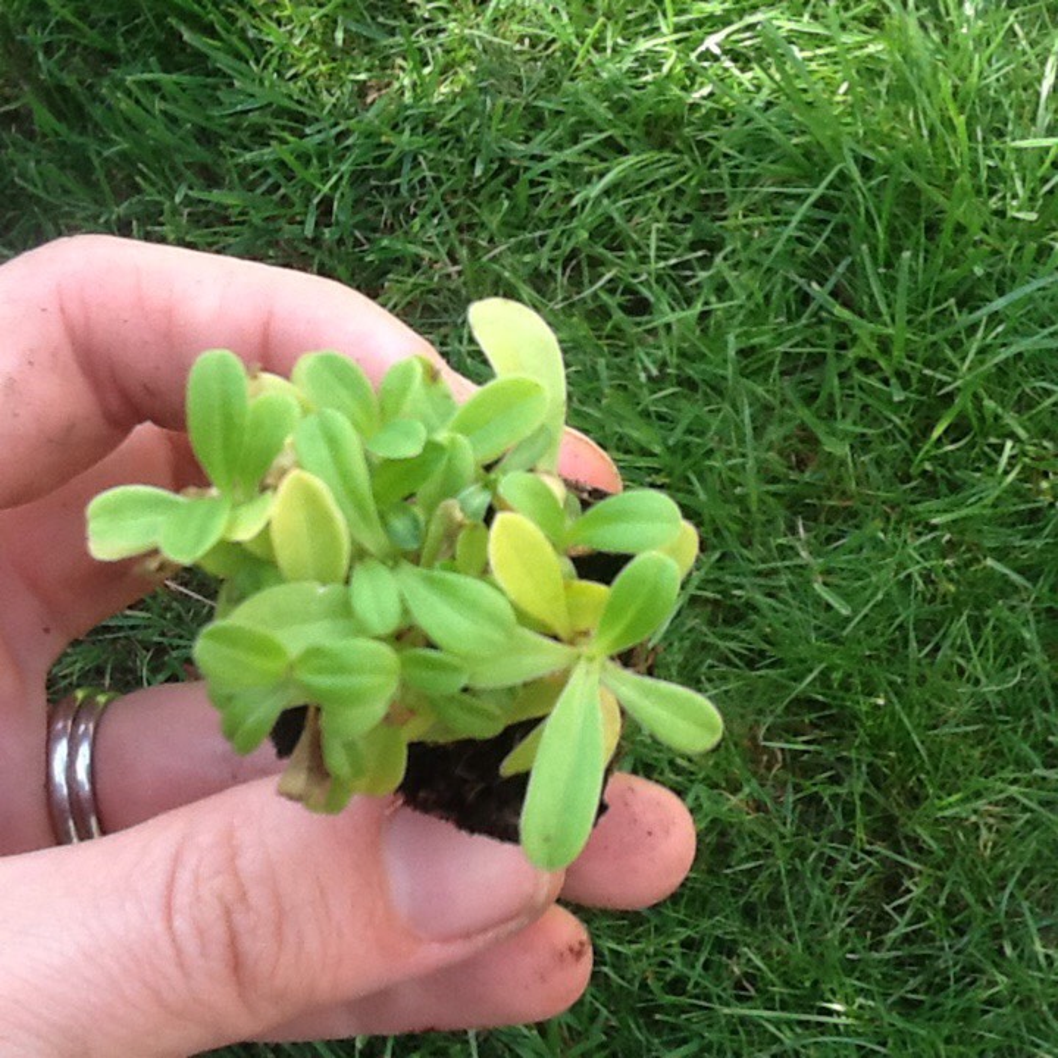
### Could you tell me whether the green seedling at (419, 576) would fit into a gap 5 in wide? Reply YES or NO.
YES

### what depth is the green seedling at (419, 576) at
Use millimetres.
169 mm

